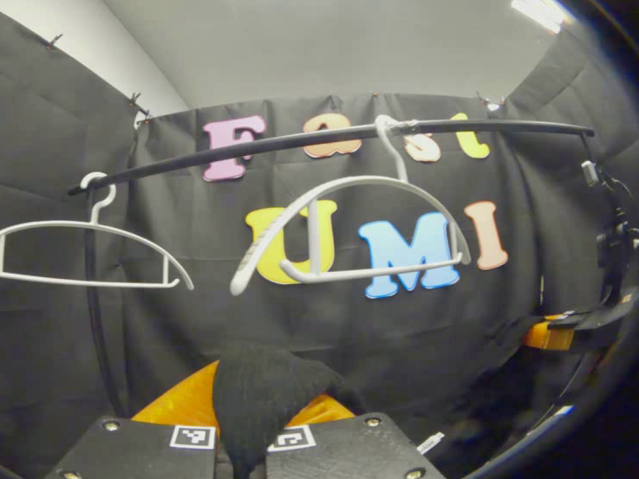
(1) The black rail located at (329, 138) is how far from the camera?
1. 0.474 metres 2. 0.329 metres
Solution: 2. 0.329 metres
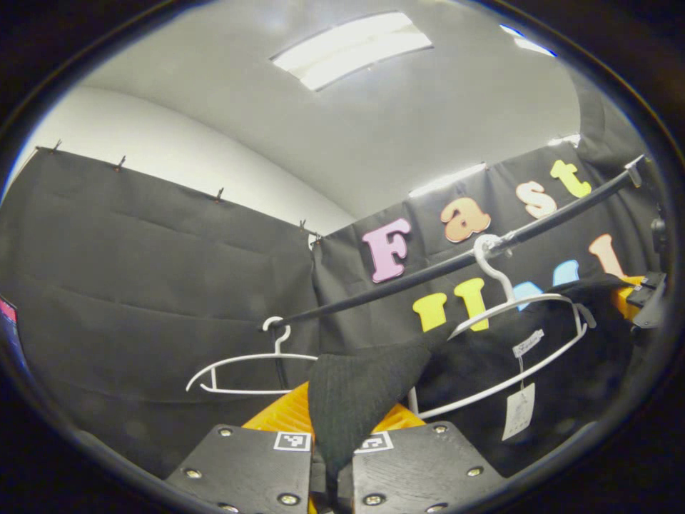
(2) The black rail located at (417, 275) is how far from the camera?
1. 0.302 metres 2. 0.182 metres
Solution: 1. 0.302 metres
